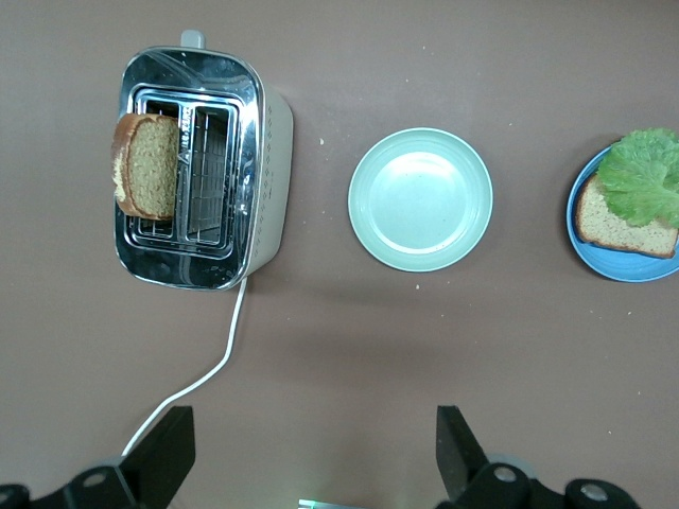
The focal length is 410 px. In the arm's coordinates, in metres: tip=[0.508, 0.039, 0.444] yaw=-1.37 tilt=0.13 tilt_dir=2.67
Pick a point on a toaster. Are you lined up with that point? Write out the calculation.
Toaster: pixel (260, 159)
Going straight down, the gripper lands at: (361, 242)
Gap right in the picture ≈ -0.095 m
Gap up in the picture ≈ 0.113 m
Picture right, in the arm's axes = (cos(yaw), sin(yaw)) = (cos(-1.37), sin(-1.37)) = (0.199, -0.980)
Picture up, in the arm's axes = (-sin(yaw), cos(yaw)) = (0.980, 0.199)
Move = gap right × picture right + gap up × picture up = -0.095 × (0.199, -0.980) + 0.113 × (0.980, 0.199) = (0.092, 0.116) m
New position = tip + move = (0.508, 0.039) + (0.092, 0.116) = (0.600, 0.155) m
Distance to move = √(0.092² + 0.116²) = 0.148 m
Lined up (within 0.02 m)? 0.148 ≥ 0.02, so no
